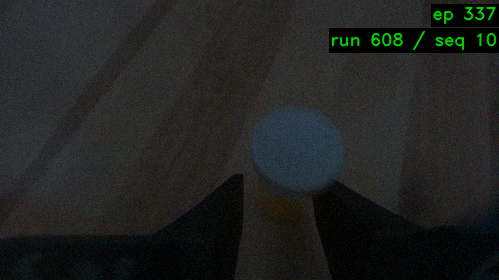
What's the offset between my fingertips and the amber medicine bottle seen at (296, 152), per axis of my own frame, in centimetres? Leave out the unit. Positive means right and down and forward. +0.3, -2.6, -2.5
